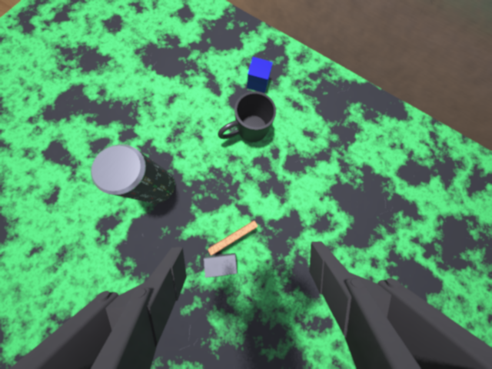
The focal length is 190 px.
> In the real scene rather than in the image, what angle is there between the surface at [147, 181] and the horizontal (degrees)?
Around 90°.
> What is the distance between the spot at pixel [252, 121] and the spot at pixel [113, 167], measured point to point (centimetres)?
Around 26 cm.
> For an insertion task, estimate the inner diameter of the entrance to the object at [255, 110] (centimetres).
Around 6 cm.
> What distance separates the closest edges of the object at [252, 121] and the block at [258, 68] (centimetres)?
Around 5 cm.
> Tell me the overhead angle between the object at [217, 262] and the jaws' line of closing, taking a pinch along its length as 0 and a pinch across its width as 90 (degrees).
Around 4°.
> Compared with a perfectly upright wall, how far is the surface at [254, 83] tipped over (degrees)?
Around 0°.
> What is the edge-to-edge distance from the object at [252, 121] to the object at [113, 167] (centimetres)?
Around 11 cm.
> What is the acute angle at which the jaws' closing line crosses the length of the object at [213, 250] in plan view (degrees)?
Around 28°.
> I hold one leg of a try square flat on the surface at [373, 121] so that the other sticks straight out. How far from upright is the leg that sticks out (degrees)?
Around 0°.
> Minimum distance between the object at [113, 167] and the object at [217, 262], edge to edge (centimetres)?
Around 12 cm.
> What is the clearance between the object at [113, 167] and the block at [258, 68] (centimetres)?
Around 24 cm.
